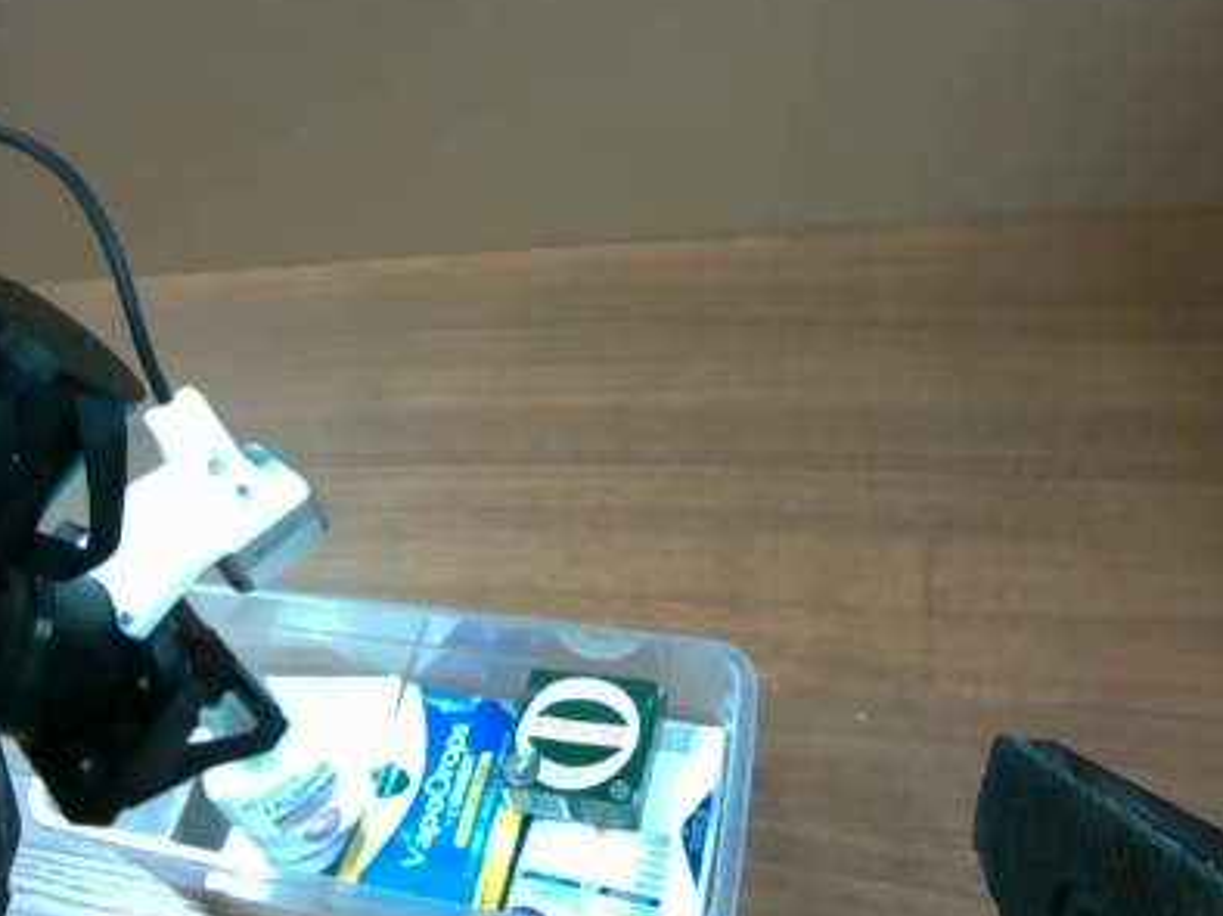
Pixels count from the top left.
Q1. For my lab report, what is the width of the green Zam-Buk box (centimeters)? Leave out the unit.
A1. 5.8

Q2. Give me the direct distance from the green Zam-Buk box @ (575, 771) to the container @ (299, 634). [centimeters] Leave out the unit.
A2. 16.1

Q3. Depth reading at the green Zam-Buk box (centimeters)? Leave out the unit.
A3. 43.9

Q4. the depth at the container (centimeters)? Leave out the unit.
A4. 51.3

